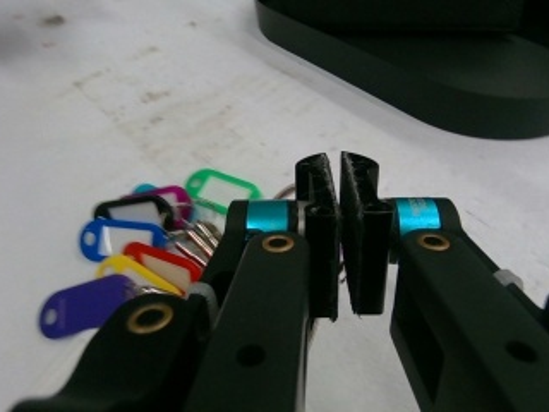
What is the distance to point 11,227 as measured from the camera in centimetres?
21.9

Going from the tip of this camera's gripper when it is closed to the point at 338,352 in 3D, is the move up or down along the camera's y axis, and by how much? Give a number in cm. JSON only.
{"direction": "down", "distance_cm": 5.3}

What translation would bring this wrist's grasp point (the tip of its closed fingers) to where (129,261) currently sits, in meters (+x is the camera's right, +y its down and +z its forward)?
(-0.082, 0.018, 0.060)

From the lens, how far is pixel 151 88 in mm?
293

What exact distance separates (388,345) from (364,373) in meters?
0.01

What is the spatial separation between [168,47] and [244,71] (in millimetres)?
87

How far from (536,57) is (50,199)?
0.34 meters

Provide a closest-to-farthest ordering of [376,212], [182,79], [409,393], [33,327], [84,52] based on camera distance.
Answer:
[376,212] < [409,393] < [33,327] < [182,79] < [84,52]

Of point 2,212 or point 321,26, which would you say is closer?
point 2,212

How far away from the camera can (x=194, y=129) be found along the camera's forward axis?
0.833 ft

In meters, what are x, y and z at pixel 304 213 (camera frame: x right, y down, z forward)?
(0.007, 0.002, 0.088)

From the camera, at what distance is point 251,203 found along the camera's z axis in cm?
9.6

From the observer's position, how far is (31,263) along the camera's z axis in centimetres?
20.0

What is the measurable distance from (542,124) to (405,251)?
18.3 centimetres

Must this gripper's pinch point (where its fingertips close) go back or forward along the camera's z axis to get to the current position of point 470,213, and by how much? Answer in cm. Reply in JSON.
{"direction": "forward", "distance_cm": 6.9}

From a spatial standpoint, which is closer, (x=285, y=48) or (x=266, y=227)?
(x=266, y=227)

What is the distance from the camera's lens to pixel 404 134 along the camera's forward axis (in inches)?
8.80

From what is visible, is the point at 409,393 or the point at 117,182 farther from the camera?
the point at 117,182

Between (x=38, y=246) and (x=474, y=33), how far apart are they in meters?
0.33

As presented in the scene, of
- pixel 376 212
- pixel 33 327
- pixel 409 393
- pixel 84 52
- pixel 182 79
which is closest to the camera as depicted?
pixel 376 212

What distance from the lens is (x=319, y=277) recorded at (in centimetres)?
8.8

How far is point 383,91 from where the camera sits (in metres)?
0.24

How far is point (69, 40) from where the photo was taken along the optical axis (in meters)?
0.37

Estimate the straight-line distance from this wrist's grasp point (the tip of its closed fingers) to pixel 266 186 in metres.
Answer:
0.10

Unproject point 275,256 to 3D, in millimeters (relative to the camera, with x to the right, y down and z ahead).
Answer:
(0, 10, 72)

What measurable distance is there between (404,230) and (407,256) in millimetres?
14

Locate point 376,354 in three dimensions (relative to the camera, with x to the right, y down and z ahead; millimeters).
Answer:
(41, 59, 146)
